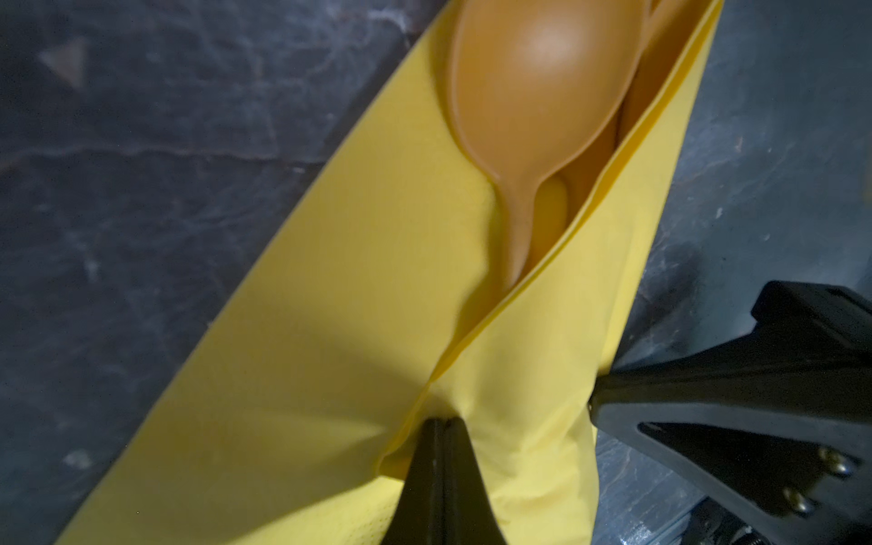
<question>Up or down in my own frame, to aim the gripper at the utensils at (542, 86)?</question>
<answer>up</answer>
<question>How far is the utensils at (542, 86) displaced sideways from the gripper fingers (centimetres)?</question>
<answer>2.2 cm to the right</answer>
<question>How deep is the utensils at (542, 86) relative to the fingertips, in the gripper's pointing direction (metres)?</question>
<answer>~0.010 m</answer>
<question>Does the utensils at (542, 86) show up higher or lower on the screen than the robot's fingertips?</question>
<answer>higher</answer>
